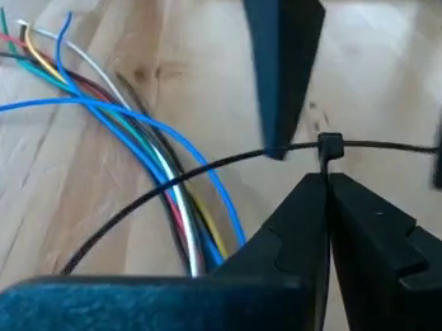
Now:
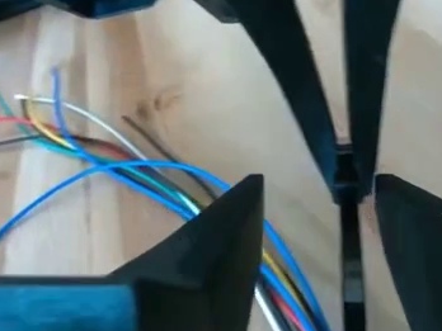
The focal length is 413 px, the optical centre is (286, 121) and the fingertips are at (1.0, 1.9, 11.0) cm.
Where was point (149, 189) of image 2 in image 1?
[123, 135]
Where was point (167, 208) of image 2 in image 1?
[133, 157]
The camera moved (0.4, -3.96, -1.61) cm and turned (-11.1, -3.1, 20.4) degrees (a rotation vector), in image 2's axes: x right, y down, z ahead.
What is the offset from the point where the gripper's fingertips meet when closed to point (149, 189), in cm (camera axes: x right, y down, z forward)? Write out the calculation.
In image 1: (123, 135)
Lens distortion: small
Corrected for the turn = (123, 135) rotated by (11.1, 3.1, -20.4) degrees = (149, 108)
Shift in y = 108 - 189 = -81 px
Pixels from centre = 108 - 121 = -13 px
Depth = (focal length * move down - pixels from centre * move ahead) / shift = (413 * (-3.96) - (-13) * (-1.61)) / (-81) = (-1635.48 - 20.93) / (-81) = -1656.41 / (-81) = 20.4 cm
Right of the camera = (x - centre x) * depth / focal length = (149 - 286) * 20.4 / 413 = -6.8 cm
Down from the camera = (y - centre y) * depth / focal length = (189 - 121) * 20.4 / 413 = 3.4 cm
From the fingertips = (right, down, depth) - fingertips = (-6.8, 3.4, 20.4) - (1.0, 1.9, 11.0) = (-7.8, 1.5, 9.4) cm
Would closing now pinch that exact spot? no
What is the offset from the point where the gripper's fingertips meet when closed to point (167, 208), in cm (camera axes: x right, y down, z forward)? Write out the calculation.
In image 1: (133, 157)
Lens distortion: small
Corrected for the turn = (133, 157) rotated by (11.1, 3.1, -20.4) degrees = (166, 124)
Shift in y = 124 - 208 = -84 px
Pixels from centre = 124 - 121 = 3 px
Depth = (focal length * move down - pixels from centre * move ahead) / shift = (413 * (-3.96) - 3 * (-1.61)) / (-84) = (-1635.48 - (-4.83)) / (-84) = -1630.65 / (-84) = 19.4 cm
Right of the camera = (x - centre x) * depth / focal length = (167 - 286) * 19.4 / 413 = -5.6 cm
Down from the camera = (y - centre y) * depth / focal length = (208 - 121) * 19.4 / 413 = 4.1 cm
From the fingertips = (right, down, depth) - fingertips = (-5.6, 4.1, 19.4) - (1.0, 1.9, 11.0) = (-6.6, 2.2, 8.4) cm
Would closing now pinch that exact spot? no
